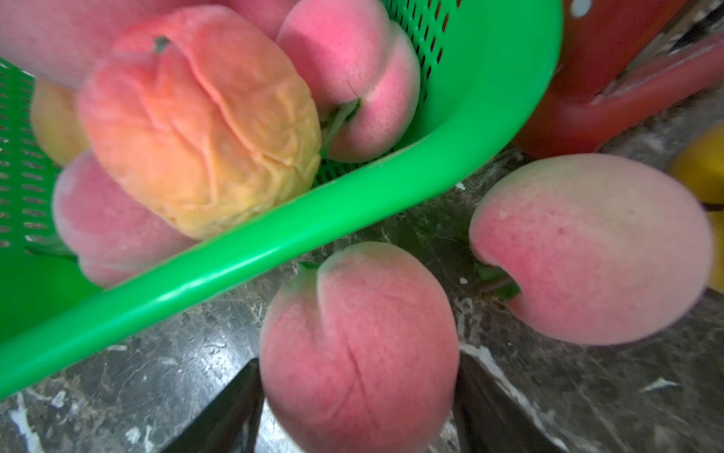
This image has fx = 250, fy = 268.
**Which is closer to where the photo was taken from, point (579,398) or point (249,60)?
[A] point (249,60) [B] point (579,398)**
A

**How do the pink peach near (358,333) and point (567,361) compare, which is closer to the camera?
[A] point (567,361) [B] the pink peach near (358,333)**
B

**Distance between point (567,361) and the pink peach near (358,333) please
[A] 13.5 centimeters [B] 100.8 centimeters [C] 26.4 centimeters [D] 51.6 centimeters**
A

**Which is further into the scene, point (207,109) or point (642,109)?
[A] point (207,109) [B] point (642,109)**
B

**Estimate the camera's range to point (367,114).
[A] 62.8 centimeters [B] 20.2 centimeters [C] 11.5 centimeters [D] 35.7 centimeters**
C

**Where along the depth axis is point (271,197), counting from the camera?
[A] 15.0 centimeters [B] 3.9 centimeters [C] 7.6 centimeters**
C

**Tell me the distance between point (271,197) and point (579,398).
[A] 32.8 centimeters [B] 17.6 centimeters**
B

